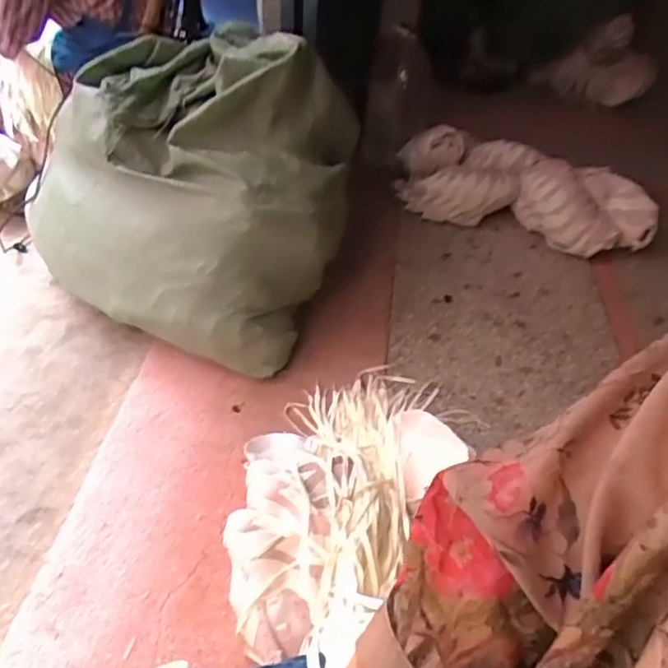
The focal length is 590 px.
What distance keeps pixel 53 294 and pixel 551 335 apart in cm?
120.7

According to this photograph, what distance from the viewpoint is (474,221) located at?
173.8 cm

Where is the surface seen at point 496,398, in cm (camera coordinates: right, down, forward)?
(34.6, 13.7, 125.5)

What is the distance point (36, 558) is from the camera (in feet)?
3.068

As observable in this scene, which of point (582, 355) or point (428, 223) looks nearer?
point (582, 355)

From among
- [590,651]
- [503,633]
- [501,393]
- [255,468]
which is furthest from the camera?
[501,393]

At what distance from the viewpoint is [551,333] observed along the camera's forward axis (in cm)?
144.5

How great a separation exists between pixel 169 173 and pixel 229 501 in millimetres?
621

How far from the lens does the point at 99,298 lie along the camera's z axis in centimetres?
120.7

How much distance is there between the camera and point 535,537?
0.270 meters

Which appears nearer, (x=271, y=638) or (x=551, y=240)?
(x=271, y=638)

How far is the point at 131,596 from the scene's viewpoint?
89.2 cm

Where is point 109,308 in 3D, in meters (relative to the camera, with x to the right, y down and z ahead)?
(-0.474, -0.053, 1.242)

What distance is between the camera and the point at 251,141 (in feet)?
3.767

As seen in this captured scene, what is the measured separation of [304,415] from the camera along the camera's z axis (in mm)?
1179

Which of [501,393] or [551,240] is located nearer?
[501,393]

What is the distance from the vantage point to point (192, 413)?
1.175 meters

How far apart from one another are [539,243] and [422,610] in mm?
1597

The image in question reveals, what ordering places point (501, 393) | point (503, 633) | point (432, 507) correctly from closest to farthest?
point (503, 633), point (432, 507), point (501, 393)

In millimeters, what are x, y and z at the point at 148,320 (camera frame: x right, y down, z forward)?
(-376, -27, 1195)

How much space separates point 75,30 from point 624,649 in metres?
1.744

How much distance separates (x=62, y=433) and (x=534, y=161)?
5.025 feet

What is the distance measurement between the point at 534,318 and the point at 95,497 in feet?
3.515
